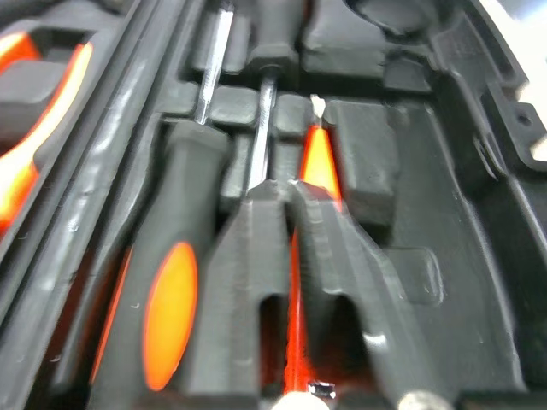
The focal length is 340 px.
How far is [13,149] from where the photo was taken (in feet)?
0.395

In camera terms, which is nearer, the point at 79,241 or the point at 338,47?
the point at 79,241

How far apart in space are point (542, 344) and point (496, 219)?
41mm

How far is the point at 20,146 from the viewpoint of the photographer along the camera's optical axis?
0.380 ft

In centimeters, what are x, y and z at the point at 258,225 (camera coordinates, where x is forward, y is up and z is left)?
(7.4, -0.4, 0.3)

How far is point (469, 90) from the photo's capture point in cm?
13.7

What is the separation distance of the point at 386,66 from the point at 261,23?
2.48 inches

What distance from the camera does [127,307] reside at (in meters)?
0.083

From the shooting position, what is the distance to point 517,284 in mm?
103

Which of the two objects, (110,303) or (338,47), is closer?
(110,303)

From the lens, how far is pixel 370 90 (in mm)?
151

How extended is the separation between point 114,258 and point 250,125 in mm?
65

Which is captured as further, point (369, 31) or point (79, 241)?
point (369, 31)

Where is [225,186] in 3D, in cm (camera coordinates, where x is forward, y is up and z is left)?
(11.2, 0.6, 1.6)

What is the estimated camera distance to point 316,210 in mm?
75

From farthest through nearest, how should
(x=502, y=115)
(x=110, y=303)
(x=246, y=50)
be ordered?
(x=246, y=50)
(x=502, y=115)
(x=110, y=303)

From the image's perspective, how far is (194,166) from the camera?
0.359 feet

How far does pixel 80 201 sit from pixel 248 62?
91 mm

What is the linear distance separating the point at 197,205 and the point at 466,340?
0.299ft

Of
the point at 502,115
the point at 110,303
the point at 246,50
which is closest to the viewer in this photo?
the point at 110,303

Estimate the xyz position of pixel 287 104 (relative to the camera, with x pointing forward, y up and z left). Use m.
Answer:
(0.129, 0.039, -0.006)

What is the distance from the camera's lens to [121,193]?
106 mm

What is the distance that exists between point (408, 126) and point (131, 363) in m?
0.135
